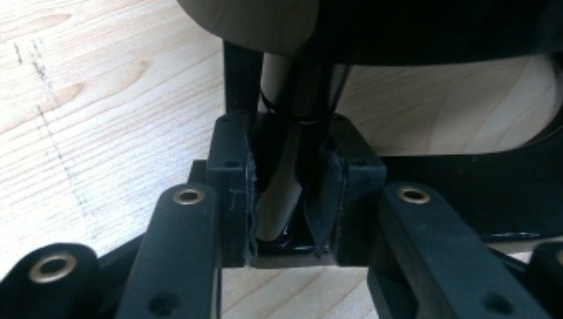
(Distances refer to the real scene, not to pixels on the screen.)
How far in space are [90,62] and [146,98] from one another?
40mm

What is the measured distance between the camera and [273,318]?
12.2cm

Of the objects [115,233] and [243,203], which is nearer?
[243,203]

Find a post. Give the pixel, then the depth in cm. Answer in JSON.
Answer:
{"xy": [294, 118], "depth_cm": 8.8}

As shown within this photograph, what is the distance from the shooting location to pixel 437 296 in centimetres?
5.6

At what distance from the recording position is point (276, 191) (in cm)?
10.1

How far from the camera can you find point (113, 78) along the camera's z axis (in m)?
0.17

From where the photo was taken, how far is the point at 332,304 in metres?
0.13

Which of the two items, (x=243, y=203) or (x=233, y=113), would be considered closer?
(x=243, y=203)

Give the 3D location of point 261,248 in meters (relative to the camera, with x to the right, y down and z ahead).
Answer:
(-0.007, 0.028, 0.116)

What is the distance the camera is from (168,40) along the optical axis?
0.626 ft

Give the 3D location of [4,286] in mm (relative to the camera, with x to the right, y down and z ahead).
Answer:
(-43, 20, 53)

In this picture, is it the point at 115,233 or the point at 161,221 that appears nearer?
the point at 161,221

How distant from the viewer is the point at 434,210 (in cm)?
7.4

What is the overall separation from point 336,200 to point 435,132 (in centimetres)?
11.3

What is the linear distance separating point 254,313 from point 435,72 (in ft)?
0.52

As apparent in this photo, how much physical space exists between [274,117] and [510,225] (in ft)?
0.33

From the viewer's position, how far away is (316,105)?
8.4cm
